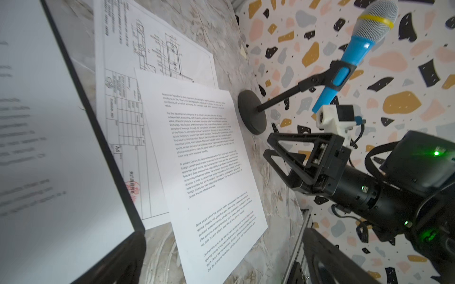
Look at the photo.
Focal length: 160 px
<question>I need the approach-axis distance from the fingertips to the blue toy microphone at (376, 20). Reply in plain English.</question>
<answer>Along the tool axis, the blue toy microphone at (376, 20) sits beyond the tool tip by 23 centimeters.</answer>
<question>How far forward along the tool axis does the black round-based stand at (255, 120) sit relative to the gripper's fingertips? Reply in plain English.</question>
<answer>The fingertips would draw level with the black round-based stand at (255, 120) after a forward move of 32 centimeters.</answer>
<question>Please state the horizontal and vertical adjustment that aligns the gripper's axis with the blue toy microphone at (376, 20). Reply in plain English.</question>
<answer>The sideways and vertical offset from the gripper's axis to the blue toy microphone at (376, 20) is 23 centimeters right and 14 centimeters up.</answer>
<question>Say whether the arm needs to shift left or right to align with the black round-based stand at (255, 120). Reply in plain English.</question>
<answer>With respect to the fingers, the black round-based stand at (255, 120) is located on the right.</answer>
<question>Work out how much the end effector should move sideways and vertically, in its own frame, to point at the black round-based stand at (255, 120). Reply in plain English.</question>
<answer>The sideways and vertical offset from the gripper's axis to the black round-based stand at (255, 120) is 8 centimeters right and 3 centimeters down.</answer>
